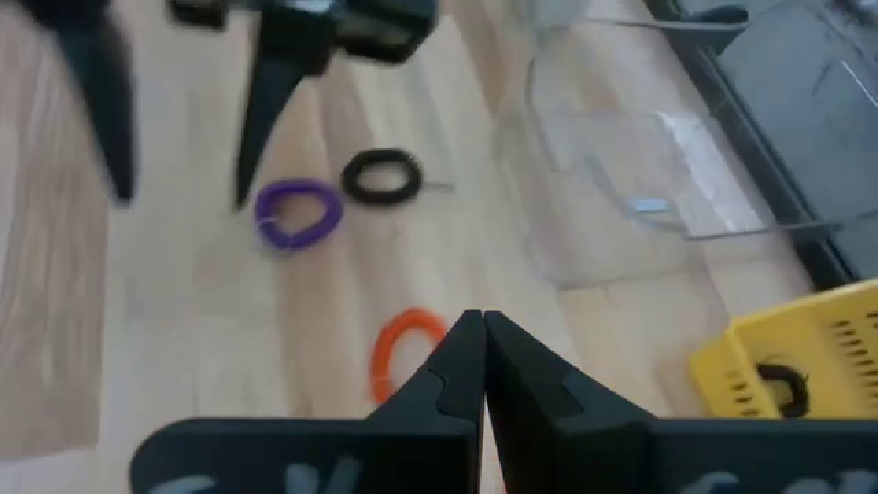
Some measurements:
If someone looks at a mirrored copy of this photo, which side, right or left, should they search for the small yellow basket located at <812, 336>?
left

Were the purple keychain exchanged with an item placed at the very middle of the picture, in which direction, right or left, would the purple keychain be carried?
right

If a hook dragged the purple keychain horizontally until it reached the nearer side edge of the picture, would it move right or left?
left

